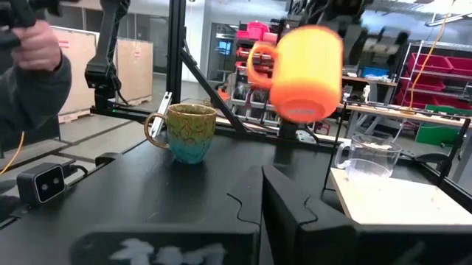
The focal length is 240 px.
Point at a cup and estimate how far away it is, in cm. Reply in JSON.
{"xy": [189, 118], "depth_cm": 45.9}
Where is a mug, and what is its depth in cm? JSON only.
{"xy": [304, 84], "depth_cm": 26.8}
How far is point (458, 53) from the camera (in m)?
3.54
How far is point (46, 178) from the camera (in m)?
0.33
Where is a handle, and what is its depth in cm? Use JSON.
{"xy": [155, 115], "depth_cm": 48.6}
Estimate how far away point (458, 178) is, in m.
2.48
